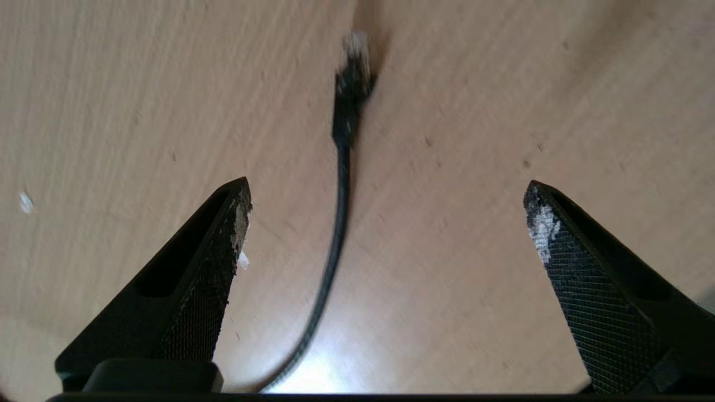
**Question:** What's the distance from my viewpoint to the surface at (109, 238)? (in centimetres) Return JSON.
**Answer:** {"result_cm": 19.5}

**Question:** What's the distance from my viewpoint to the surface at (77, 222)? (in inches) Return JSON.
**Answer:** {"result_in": 7.7}

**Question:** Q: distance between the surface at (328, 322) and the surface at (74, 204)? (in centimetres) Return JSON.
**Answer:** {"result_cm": 14.8}

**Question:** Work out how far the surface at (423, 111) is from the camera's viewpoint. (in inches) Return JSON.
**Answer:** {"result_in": 5.7}

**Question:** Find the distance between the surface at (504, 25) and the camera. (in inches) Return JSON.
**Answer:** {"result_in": 5.1}

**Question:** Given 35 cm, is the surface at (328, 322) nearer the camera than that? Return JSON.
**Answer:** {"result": true}

